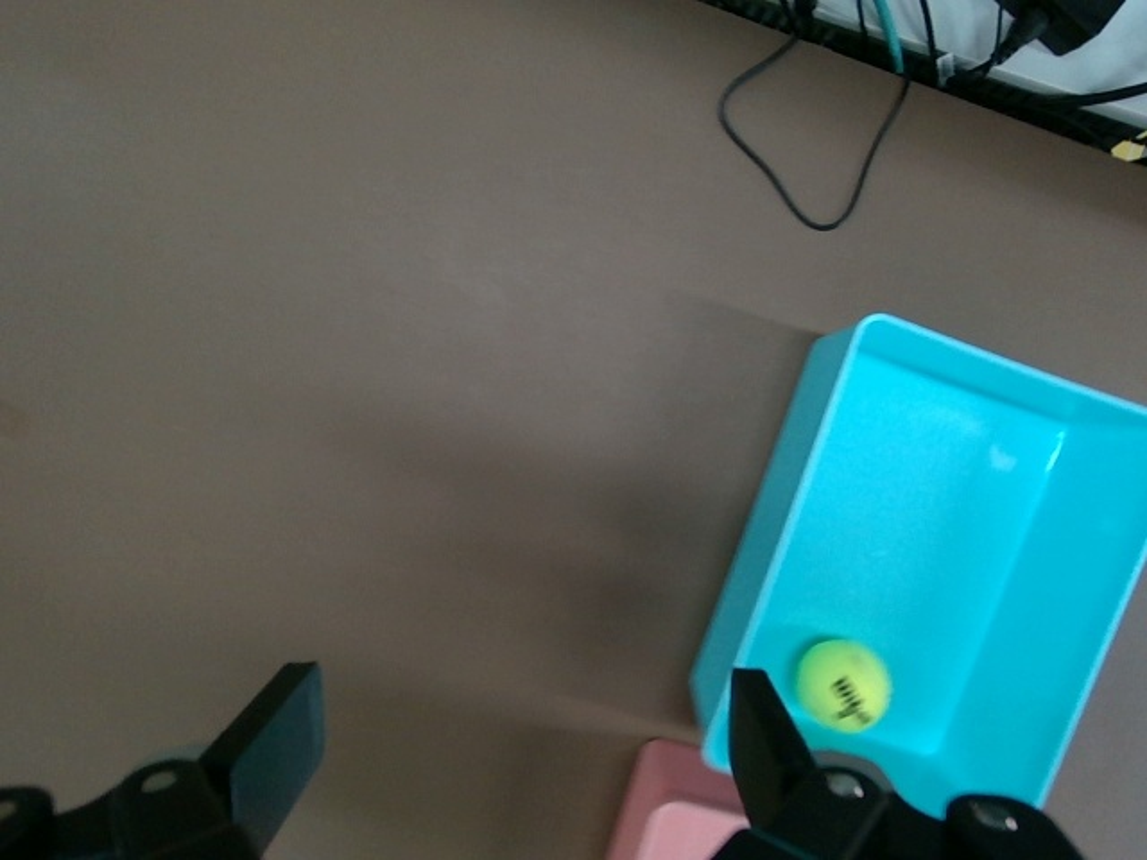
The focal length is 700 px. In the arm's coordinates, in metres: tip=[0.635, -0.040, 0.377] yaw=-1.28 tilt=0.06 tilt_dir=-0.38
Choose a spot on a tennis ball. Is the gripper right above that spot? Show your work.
Tennis ball: at (843, 685)
Going straight down, the gripper lands at: (542, 474)
Error right in the image ~ 0.223 m
Error up in the image ~ -0.159 m
Image right, in the arm's axes = (cos(yaw), sin(yaw)) = (cos(-1.28), sin(-1.28)) = (0.287, -0.958)
Image up, in the arm's axes = (-sin(yaw), cos(yaw)) = (0.958, 0.287)
Move = error right * image right + error up * image up = 0.223 * (0.287, -0.958) + (-0.159) * (0.958, 0.287) = (-0.088, -0.259) m
Goal = tip + move = (0.635, -0.040) + (-0.088, -0.259) = (0.547, -0.299) m
Distance to move = sqrt((-0.088)**2 + (-0.259)**2) = 0.274 m
Lined up (within 0.02 m)? 0.274 >= 0.02, so no
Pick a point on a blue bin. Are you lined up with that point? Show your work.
Blue bin: at (769, 540)
Going straight down, the gripper lands at: (542, 474)
Error right in the image ~ 0.155 m
Error up in the image ~ -0.039 m
Image right, in the arm's axes = (cos(yaw), sin(yaw)) = (cos(-1.28), sin(-1.28)) = (0.287, -0.958)
Image up, in the arm's axes = (-sin(yaw), cos(yaw)) = (0.958, 0.287)
Move = error right * image right + error up * image up = 0.155 * (0.287, -0.958) + (-0.039) * (0.958, 0.287) = (0.007, -0.160) m
Goal = tip + move = (0.635, -0.040) + (0.007, -0.160) = (0.642, -0.200) m
Distance to move = sqrt(0.007**2 + (-0.160)**2) = 0.160 m
Lined up (within 0.02 m)? 0.160 >= 0.02, so no
